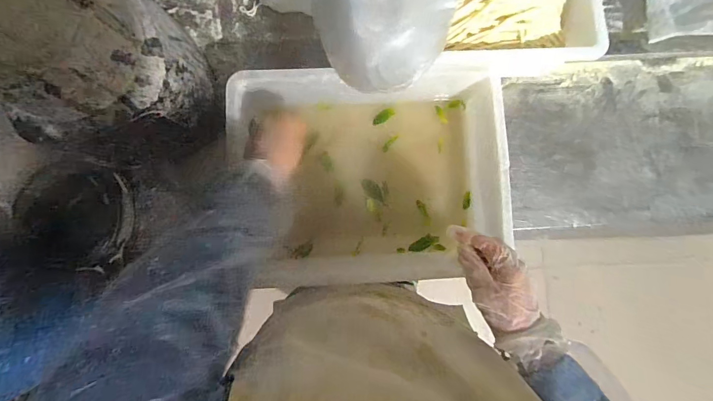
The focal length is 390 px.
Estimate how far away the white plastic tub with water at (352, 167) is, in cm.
54.2
